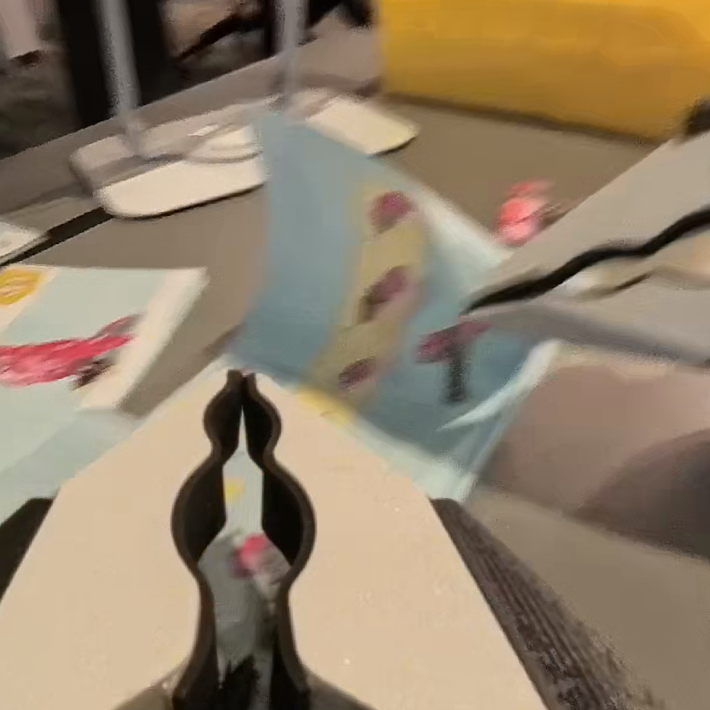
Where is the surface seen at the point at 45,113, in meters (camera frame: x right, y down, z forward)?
(-1.496, -1.124, 3.056)

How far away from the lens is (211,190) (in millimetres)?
441

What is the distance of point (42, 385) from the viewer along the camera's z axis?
276 millimetres

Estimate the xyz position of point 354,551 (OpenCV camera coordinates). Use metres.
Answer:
(-0.001, 0.027, 0.085)

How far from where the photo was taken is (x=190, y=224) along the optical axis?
1.345 ft

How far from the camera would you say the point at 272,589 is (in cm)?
17.2

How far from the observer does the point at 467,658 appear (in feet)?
0.23

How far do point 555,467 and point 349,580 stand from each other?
0.18 meters

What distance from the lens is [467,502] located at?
0.750 ft

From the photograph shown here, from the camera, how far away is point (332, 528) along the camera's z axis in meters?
0.09

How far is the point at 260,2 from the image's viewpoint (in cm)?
258.2

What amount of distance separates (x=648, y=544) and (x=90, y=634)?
0.20 meters

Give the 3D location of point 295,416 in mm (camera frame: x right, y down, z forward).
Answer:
(-12, 12, 115)

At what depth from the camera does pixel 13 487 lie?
8.77 inches
